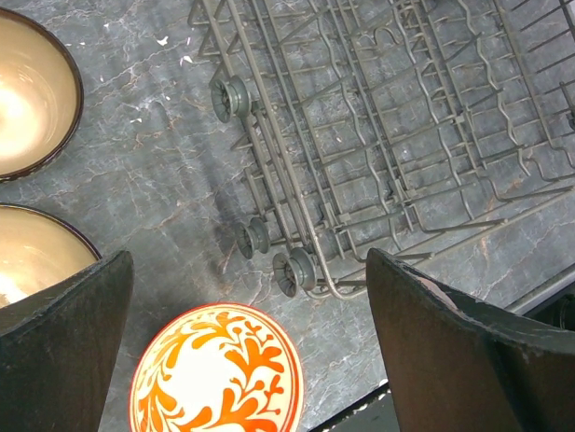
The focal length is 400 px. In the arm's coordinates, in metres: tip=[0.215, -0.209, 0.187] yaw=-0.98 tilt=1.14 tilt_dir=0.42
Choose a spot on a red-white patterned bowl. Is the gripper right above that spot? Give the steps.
Red-white patterned bowl: at (217, 369)
Where the gripper would land: (170, 282)
Gap right in the picture ~ 0.035 m
Gap up in the picture ~ -0.064 m
Picture right, in the arm's axes = (cos(yaw), sin(yaw)) = (cos(-0.98), sin(-0.98)) = (0.557, -0.830)
Picture up, in the arm's axes = (-sin(yaw), cos(yaw)) = (0.830, 0.557)
Move = gap right * picture right + gap up * picture up = 0.035 * (0.557, -0.830) + (-0.064) * (0.830, 0.557) = (-0.034, -0.065) m
Goal = tip + move = (0.215, -0.209) + (-0.034, -0.065) = (0.181, -0.274) m
Length of the move = sqrt((-0.034)**2 + (-0.065)**2) = 0.073 m
Lined up (within 0.02 m)? 0.073 >= 0.02, so no
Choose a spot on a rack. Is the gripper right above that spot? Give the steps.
Rack: at (411, 124)
Where the gripper would land: (170, 282)
Gap right in the picture ~ 0.245 m
Gap up in the picture ~ 0.166 m
Picture right, in the arm's axes = (cos(yaw), sin(yaw)) = (cos(-0.98), sin(-0.98)) = (0.557, -0.830)
Picture up, in the arm's axes = (-sin(yaw), cos(yaw)) = (0.830, 0.557)
Move = gap right * picture right + gap up * picture up = 0.245 * (0.557, -0.830) + 0.166 * (0.830, 0.557) = (0.274, -0.111) m
Goal = tip + move = (0.215, -0.209) + (0.274, -0.111) = (0.489, -0.320) m
Length of the move = sqrt(0.274**2 + (-0.111)**2) = 0.296 m
Lined up (within 0.02 m)? 0.296 >= 0.02, so no
